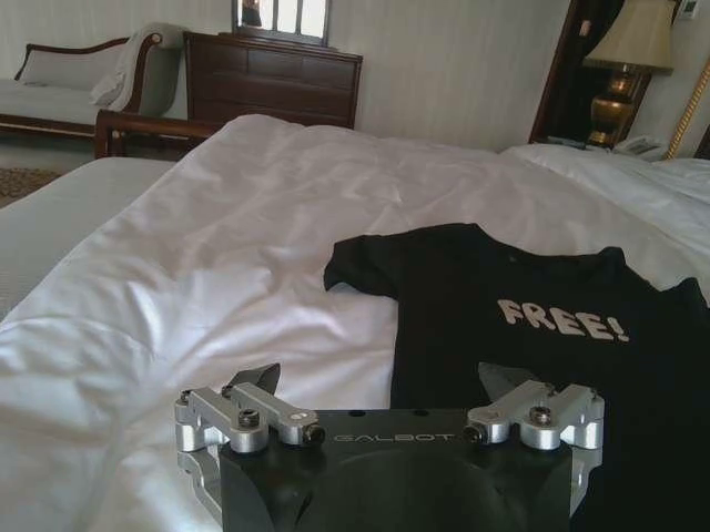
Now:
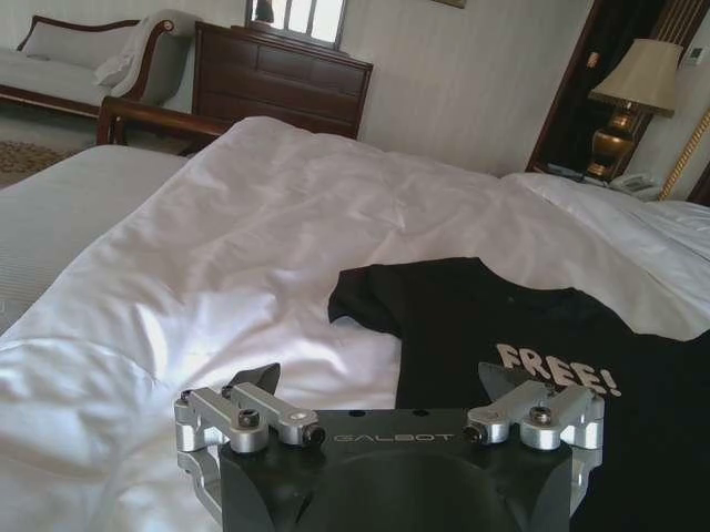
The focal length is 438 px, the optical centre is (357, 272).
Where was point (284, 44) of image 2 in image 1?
[273, 46]
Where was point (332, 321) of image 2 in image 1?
[328, 289]
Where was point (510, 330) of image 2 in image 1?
[512, 289]
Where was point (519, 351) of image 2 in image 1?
[522, 306]
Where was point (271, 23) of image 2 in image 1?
[258, 27]
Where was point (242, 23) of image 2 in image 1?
[229, 30]
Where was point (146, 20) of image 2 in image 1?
[136, 36]
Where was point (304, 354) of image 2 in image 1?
[300, 320]
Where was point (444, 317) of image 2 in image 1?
[442, 277]
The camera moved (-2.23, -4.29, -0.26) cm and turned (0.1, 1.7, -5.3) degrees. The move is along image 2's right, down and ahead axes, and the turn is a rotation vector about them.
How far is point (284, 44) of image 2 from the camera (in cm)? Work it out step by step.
Same point in image 1: (273, 46)
Lens distortion: small
Without the rotation = (273, 46) rotated by (-0.1, -1.7, 5.3) degrees = (281, 38)
Disparity in y = 38 - 44 = -6 px, too small to triangulate
Depth ~ 283.2 cm
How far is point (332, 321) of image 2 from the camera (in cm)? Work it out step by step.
Same point in image 1: (328, 289)
Lens distortion: small
Without the rotation = (328, 289) rotated by (-0.1, -1.7, 5.3) degrees = (313, 286)
Disparity in y = 286 - 321 = -35 px
Pixels from centre = 286 - 272 = 14 px
Depth = (focal length * move down - pixels from centre * move ahead) / disparity = (438 * (-4.29) - 14 * (-0.26)) / (-35) = (-1879.02 - (-3.64)) / (-35) = -1875.38 / (-35) = 53.6 cm
